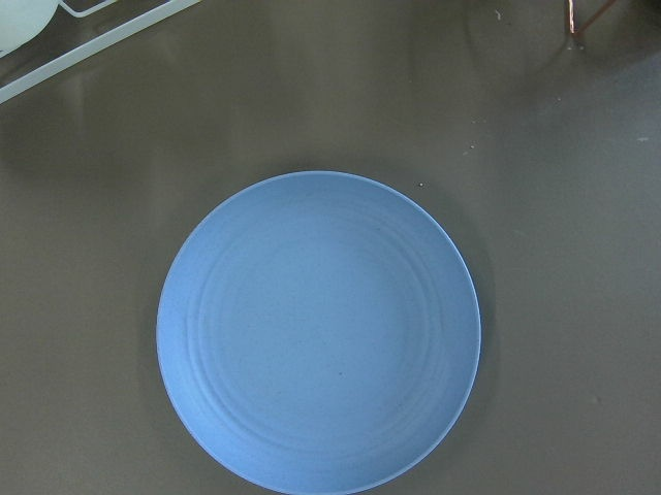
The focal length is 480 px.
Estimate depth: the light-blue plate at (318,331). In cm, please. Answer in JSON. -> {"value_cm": 35.7}
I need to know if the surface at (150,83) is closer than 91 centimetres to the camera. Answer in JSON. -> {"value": true}
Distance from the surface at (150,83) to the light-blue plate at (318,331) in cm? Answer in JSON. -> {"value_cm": 23.1}
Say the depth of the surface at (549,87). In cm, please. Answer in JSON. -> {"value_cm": 36.8}
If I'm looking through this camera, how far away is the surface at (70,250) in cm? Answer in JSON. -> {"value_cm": 36.5}
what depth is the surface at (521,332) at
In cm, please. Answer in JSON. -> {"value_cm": 35.8}
